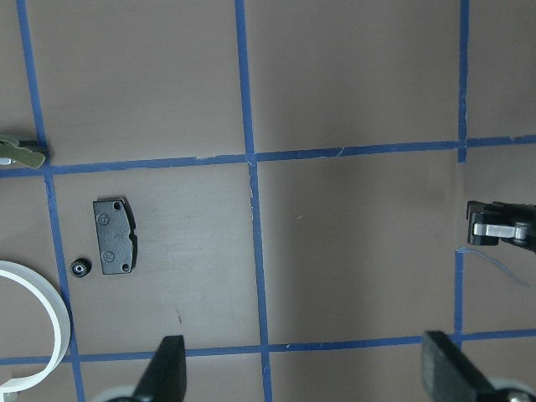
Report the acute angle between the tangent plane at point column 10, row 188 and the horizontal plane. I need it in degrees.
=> 0°
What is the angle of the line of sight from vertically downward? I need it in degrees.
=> 9°
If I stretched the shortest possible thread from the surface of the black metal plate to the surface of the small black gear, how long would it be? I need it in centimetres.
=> 1.7 cm
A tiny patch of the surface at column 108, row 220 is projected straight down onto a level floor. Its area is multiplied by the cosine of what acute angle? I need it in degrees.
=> 1°
